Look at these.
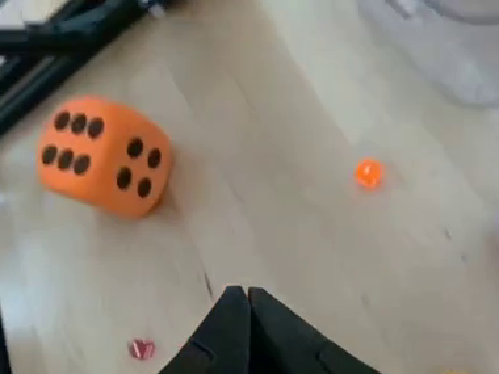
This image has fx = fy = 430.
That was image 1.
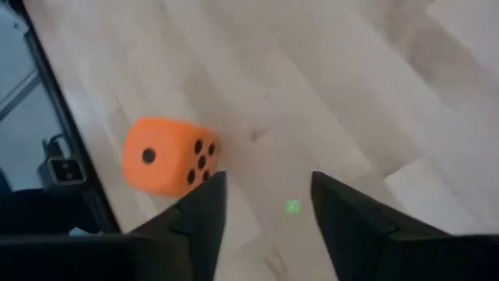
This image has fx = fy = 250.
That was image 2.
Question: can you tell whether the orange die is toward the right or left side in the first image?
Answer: left

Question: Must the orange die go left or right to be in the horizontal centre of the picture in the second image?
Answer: right

